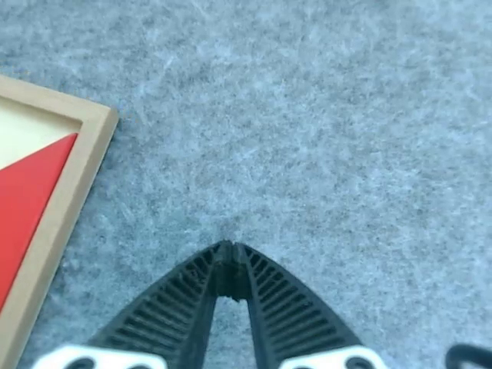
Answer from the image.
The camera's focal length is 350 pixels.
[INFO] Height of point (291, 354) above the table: 5.4 centimeters.
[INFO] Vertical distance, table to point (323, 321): 4.4 centimeters.
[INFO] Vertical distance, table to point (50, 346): 0.0 centimeters.
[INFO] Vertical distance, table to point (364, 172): 0.0 centimeters.
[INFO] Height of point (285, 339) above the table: 5.0 centimeters.
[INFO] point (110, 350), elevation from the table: 6.0 centimeters.
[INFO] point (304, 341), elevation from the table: 5.0 centimeters.
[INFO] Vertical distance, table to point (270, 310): 4.2 centimeters.
